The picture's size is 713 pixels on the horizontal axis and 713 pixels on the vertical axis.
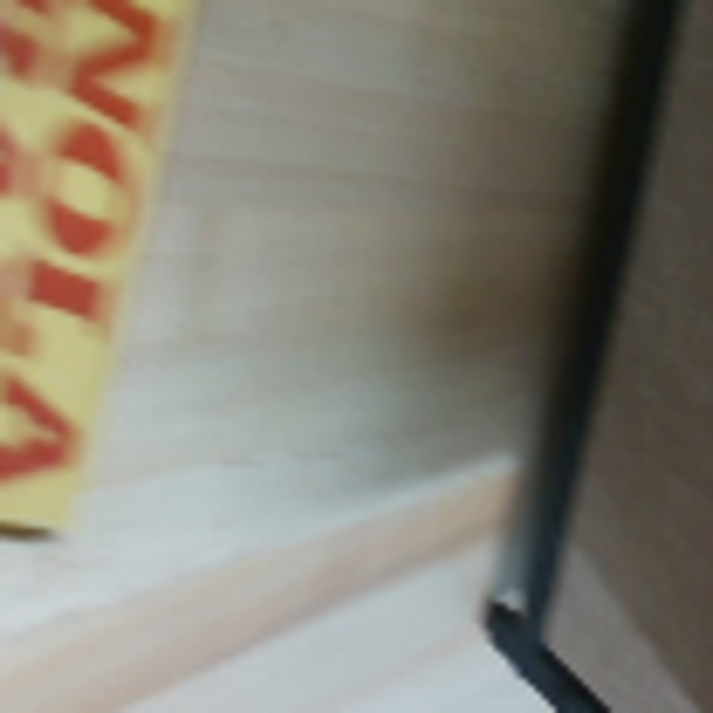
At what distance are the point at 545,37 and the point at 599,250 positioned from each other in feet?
0.337

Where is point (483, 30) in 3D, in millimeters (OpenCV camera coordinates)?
(52, -100, 355)

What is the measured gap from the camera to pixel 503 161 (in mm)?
389

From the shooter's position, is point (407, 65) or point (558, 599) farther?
point (558, 599)

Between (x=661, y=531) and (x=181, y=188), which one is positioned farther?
(x=661, y=531)

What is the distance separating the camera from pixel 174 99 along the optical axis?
0.852ft

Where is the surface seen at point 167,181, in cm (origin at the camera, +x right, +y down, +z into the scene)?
(-6.0, -4.1, 26.8)

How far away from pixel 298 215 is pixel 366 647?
7.20 inches

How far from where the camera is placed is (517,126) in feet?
1.274

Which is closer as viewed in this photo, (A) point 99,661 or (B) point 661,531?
(A) point 99,661

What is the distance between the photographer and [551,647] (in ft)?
1.511

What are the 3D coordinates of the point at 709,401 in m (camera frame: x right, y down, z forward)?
(0.162, 0.015, 0.397)

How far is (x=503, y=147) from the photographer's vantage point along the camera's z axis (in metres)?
0.386

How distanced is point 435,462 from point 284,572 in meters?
0.095

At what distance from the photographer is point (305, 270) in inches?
12.58

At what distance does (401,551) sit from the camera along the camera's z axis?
0.415 meters

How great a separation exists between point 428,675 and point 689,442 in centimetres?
16.6

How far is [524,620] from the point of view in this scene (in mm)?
472

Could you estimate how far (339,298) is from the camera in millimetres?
336

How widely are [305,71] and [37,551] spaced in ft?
0.491

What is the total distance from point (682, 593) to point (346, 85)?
0.245 m
